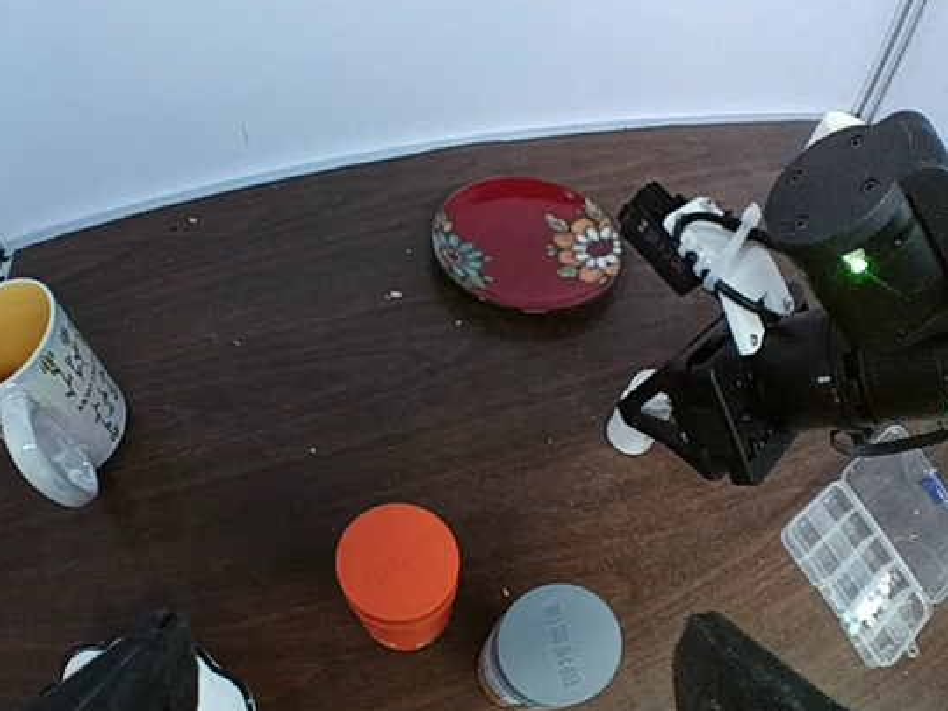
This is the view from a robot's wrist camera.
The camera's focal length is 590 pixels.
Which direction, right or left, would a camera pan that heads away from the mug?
right
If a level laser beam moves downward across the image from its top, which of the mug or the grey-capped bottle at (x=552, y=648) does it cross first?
the mug
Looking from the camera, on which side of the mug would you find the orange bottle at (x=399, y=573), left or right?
right
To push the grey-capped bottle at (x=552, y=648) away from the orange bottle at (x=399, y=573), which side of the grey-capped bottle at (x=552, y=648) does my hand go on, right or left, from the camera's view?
left
